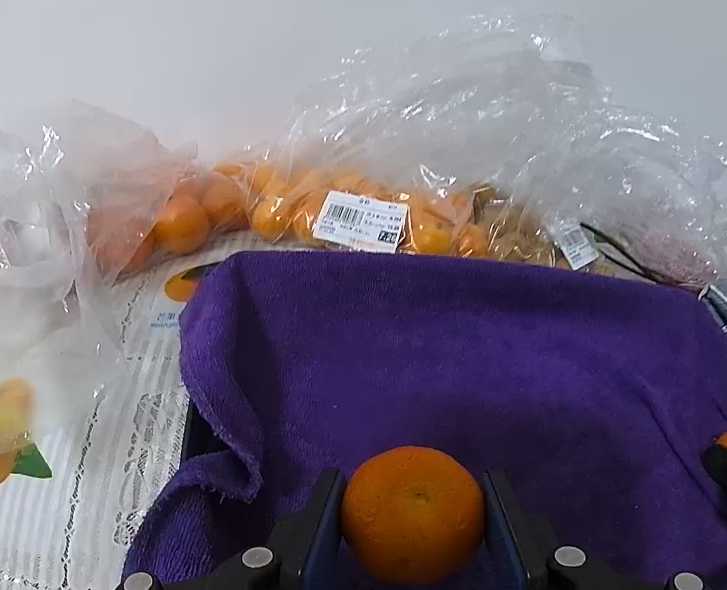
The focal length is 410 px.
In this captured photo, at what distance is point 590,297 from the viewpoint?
23.0 centimetres

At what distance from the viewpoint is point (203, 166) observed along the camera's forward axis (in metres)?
0.306

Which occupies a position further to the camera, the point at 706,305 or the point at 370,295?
the point at 706,305

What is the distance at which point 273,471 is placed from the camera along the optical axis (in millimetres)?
142

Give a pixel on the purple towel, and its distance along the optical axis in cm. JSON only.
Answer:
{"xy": [453, 367], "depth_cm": 19.8}

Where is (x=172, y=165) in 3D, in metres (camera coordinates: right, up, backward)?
(-0.129, 0.093, -0.247)

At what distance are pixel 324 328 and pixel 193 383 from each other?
0.079 meters

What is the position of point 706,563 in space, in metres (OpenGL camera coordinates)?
(0.160, -0.118, -0.107)

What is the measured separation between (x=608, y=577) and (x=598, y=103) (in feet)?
1.274

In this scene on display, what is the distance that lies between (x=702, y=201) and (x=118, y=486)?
589mm

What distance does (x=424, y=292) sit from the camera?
21.7cm

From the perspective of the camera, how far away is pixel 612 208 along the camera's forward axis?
1.001 feet

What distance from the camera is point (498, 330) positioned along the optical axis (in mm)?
223

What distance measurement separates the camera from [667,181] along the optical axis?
0.327m

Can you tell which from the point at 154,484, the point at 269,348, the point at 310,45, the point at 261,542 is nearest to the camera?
the point at 261,542

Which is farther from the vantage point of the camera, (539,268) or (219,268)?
(539,268)

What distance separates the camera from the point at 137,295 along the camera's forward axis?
0.226m

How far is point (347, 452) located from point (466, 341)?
95 millimetres
